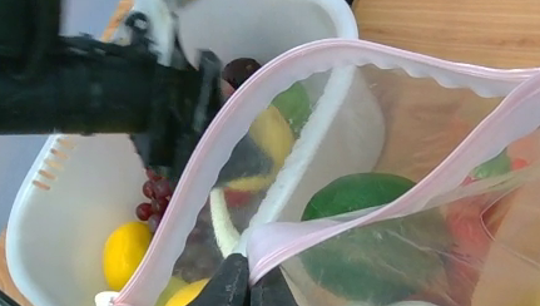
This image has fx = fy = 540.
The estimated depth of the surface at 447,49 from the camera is 52.0 centimetres.
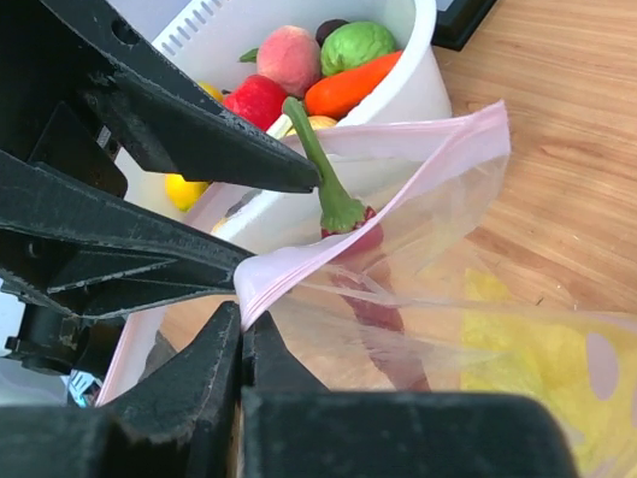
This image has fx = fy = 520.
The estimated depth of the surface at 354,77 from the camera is 49.1 centimetres.
